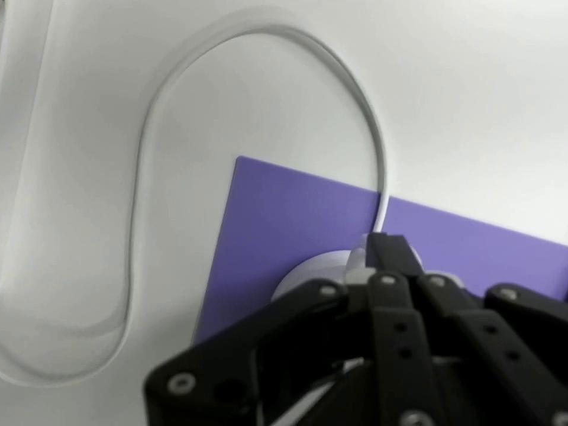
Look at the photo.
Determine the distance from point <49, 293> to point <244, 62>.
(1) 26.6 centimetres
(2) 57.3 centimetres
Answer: (1) 26.6 centimetres
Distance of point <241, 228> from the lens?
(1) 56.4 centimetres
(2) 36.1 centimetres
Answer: (2) 36.1 centimetres
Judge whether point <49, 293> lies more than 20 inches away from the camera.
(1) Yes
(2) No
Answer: (2) No
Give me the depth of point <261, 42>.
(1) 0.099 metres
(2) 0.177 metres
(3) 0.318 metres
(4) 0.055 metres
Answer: (3) 0.318 metres
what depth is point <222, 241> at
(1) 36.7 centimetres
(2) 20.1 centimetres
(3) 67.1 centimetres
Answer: (1) 36.7 centimetres
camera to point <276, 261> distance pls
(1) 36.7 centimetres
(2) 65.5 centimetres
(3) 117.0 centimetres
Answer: (1) 36.7 centimetres
